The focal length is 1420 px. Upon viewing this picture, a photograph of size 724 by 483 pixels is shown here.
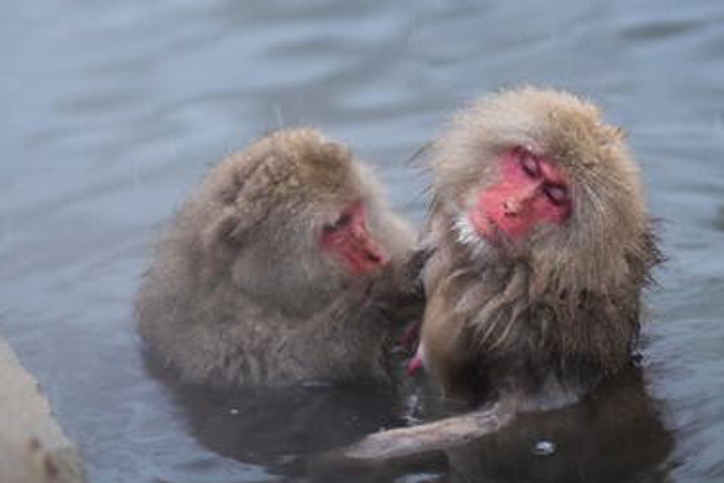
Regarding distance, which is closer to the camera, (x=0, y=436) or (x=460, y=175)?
(x=0, y=436)

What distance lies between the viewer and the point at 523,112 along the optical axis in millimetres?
3817

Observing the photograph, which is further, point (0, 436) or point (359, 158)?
point (359, 158)

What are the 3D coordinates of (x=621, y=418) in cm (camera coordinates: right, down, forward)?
(72, 49, 397)

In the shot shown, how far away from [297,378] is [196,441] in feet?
1.23

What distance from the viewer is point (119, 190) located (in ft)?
20.5

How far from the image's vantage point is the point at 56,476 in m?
2.68

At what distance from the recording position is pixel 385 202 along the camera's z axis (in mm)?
4947

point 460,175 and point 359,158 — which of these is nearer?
point 460,175

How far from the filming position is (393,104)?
6573 mm

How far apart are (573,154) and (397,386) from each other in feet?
3.60

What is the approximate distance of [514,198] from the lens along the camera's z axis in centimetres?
374

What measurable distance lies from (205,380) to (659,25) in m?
3.68

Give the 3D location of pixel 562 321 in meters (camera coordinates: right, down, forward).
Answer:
(0.54, 0.21, 3.83)

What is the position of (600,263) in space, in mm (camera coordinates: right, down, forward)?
(626, 58, 3753)

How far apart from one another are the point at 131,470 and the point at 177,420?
12.7 inches

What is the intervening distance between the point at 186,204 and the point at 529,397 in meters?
1.48

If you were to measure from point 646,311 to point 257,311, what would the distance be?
1227mm

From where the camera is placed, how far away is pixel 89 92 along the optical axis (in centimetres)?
730

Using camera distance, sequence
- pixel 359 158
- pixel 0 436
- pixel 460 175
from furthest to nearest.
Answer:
pixel 359 158 > pixel 460 175 > pixel 0 436

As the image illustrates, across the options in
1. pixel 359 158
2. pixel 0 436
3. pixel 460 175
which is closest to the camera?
pixel 0 436

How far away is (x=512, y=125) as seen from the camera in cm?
380

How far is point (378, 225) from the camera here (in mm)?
4738
